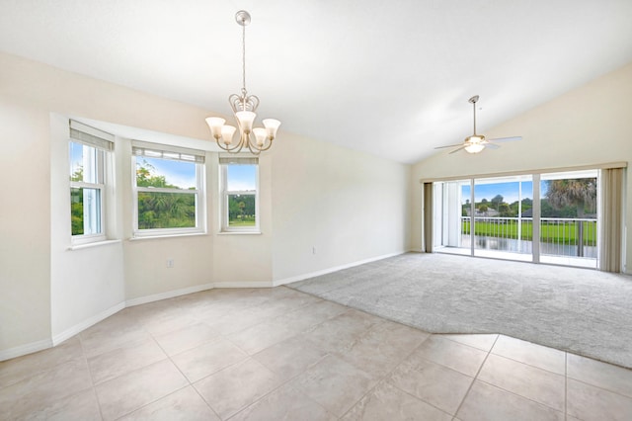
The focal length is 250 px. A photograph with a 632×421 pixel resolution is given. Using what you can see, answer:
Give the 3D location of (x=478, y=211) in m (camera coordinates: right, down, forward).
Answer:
(4.23, 0.04, 6.52)

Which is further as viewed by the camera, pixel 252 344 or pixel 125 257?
pixel 125 257

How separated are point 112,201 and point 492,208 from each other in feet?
26.1

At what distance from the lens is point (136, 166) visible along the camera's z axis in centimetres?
338

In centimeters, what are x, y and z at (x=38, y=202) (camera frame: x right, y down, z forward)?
(-250, -8, 225)

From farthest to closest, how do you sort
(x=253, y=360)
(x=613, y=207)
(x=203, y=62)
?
1. (x=613, y=207)
2. (x=203, y=62)
3. (x=253, y=360)

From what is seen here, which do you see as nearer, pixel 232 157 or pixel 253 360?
pixel 253 360

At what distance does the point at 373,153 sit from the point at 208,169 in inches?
142

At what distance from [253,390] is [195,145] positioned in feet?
10.2

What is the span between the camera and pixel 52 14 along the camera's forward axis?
1.91 meters

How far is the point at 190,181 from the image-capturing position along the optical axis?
3836mm

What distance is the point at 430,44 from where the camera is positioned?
2.88 m

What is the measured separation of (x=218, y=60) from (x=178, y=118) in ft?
3.28

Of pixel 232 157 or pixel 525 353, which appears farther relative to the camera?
pixel 232 157

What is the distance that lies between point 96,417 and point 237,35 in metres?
3.03

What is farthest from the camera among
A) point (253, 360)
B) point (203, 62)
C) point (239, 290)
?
point (239, 290)

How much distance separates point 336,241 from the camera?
196 inches

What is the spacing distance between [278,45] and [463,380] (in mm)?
3272

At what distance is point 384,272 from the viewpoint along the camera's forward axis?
4.84 m

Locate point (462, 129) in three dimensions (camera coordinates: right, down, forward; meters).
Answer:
(3.18, -1.75, 5.43)

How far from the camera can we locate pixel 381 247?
20.1 ft

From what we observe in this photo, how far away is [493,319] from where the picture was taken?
108 inches

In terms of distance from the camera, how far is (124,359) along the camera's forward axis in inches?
82.4
